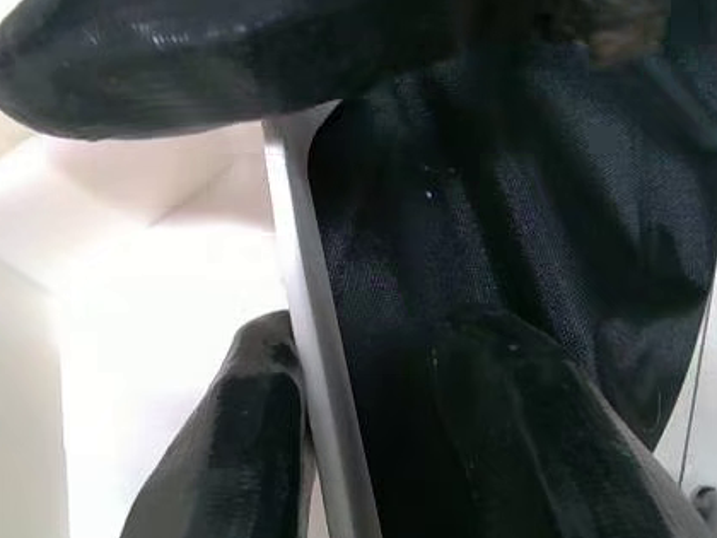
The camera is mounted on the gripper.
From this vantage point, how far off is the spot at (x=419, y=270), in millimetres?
119 millimetres

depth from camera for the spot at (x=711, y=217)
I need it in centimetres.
12.5 centimetres

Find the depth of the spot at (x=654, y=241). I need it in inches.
4.8 inches

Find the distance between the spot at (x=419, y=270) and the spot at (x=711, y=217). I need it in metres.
0.052 metres

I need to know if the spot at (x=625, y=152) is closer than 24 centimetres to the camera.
yes

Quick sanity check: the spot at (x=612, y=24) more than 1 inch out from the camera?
yes

